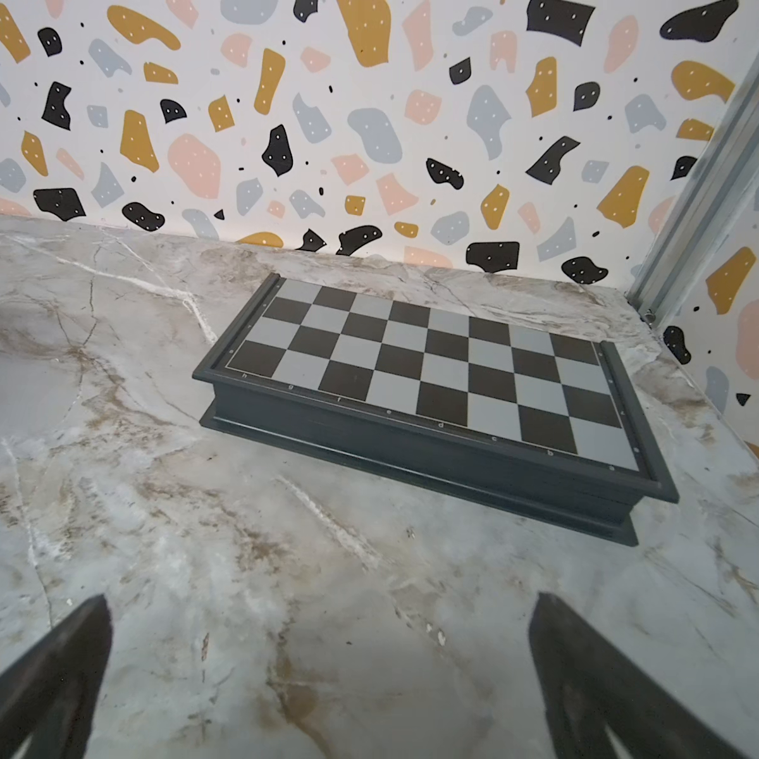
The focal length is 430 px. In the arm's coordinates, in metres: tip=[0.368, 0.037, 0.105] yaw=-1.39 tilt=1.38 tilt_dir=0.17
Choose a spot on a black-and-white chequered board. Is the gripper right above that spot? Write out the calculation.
Black-and-white chequered board: at (434, 374)
Spot straight below the gripper: (298, 749)
Gap right in the picture ≈ 0.073 m
Gap up in the picture ≈ 0.156 m
Picture right, in the arm's axes = (cos(yaw), sin(yaw)) = (cos(-1.39), sin(-1.39)) = (0.180, -0.984)
Picture up, in the arm's axes = (-sin(yaw), cos(yaw)) = (0.984, 0.180)
Move = gap right * picture right + gap up * picture up = 0.073 * (0.180, -0.984) + 0.156 * (0.984, 0.180) = (0.167, -0.044) m
Target = tip + move = (0.368, 0.037) + (0.167, -0.044) = (0.535, -0.007) m
Length of the move = sqrt(0.167^2 + (-0.044)^2) = 0.173 m
Lined up (within 0.02 m)? 0.173 >= 0.02, so no
